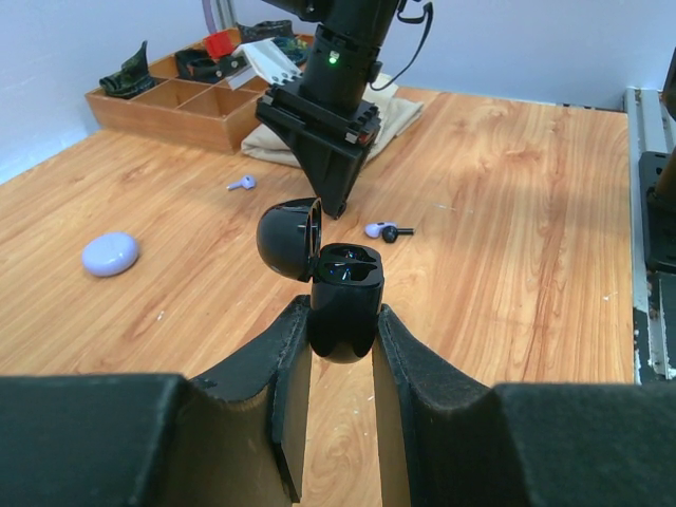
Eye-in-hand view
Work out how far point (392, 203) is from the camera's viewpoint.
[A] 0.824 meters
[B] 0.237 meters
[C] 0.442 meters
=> C
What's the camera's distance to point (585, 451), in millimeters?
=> 30 millimeters
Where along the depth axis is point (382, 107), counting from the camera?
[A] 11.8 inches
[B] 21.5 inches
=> B
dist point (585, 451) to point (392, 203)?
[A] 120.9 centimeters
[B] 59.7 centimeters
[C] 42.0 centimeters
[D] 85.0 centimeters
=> C
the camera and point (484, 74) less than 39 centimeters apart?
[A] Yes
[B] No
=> B
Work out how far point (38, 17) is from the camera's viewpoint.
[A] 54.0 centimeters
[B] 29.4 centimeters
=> A
